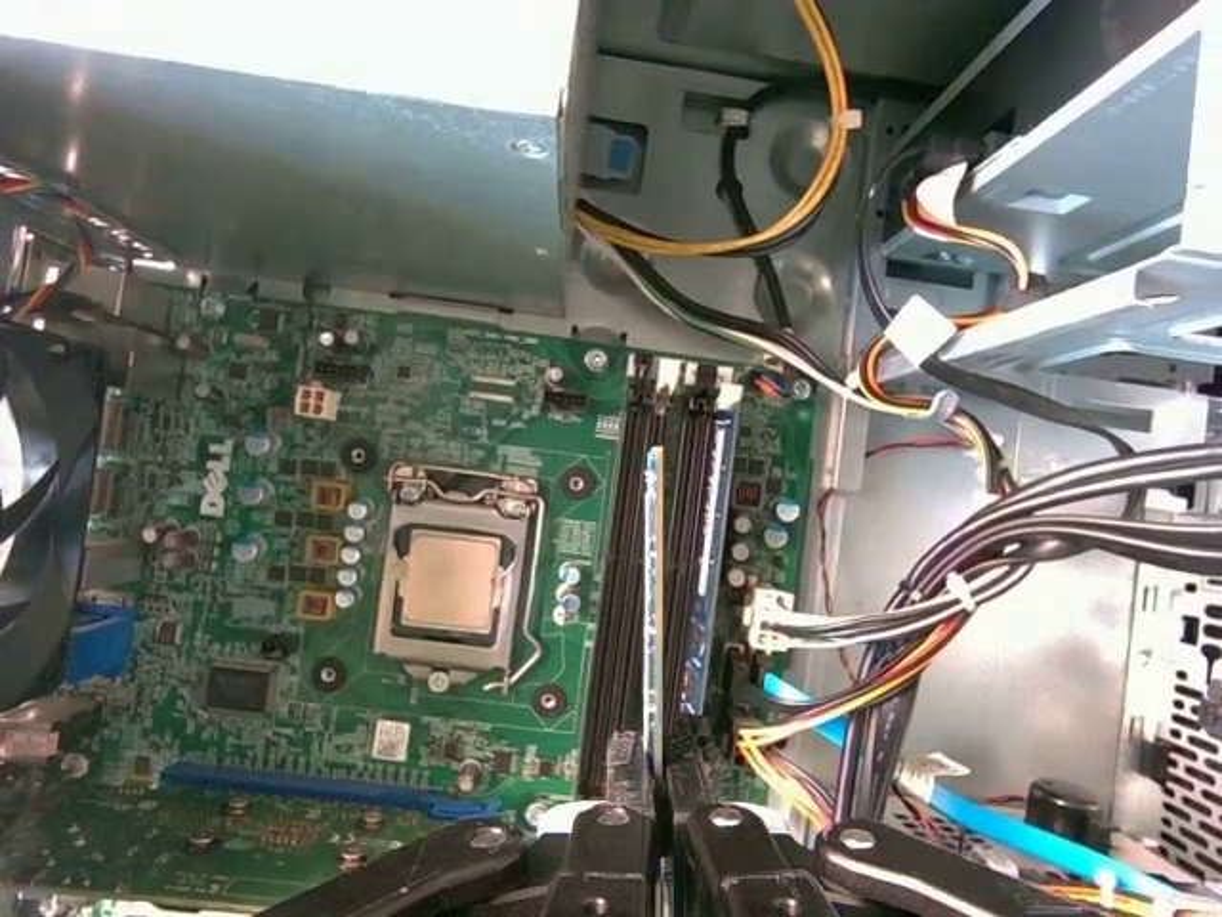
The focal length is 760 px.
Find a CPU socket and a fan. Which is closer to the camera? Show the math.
CPU socket: pixel (455, 597), depth ≈ 25.4 cm
Fan: pixel (52, 390), depth ≈ 19.1 cm
Depths: 19.1 < 25.4
Closer to the camera: fan
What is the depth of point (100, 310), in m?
0.22
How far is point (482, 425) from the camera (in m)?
0.26
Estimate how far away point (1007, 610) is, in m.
0.29
